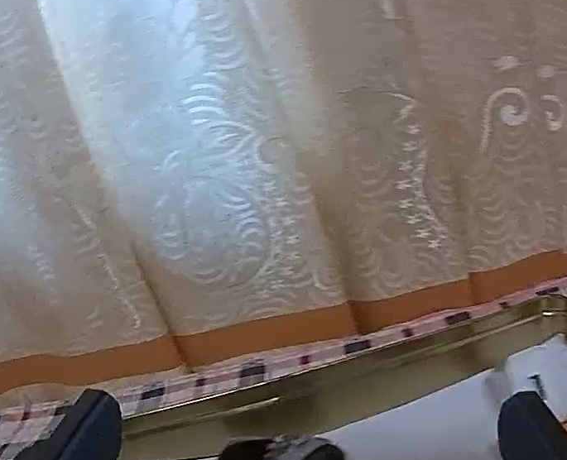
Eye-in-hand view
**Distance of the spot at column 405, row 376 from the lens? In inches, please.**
11.0 in.

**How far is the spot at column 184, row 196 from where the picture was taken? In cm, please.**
37.7 cm.

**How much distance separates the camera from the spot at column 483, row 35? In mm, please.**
341 mm.

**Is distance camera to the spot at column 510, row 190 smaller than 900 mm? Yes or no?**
Yes.

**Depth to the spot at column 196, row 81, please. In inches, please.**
13.7 in.

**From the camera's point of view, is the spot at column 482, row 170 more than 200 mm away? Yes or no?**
Yes.

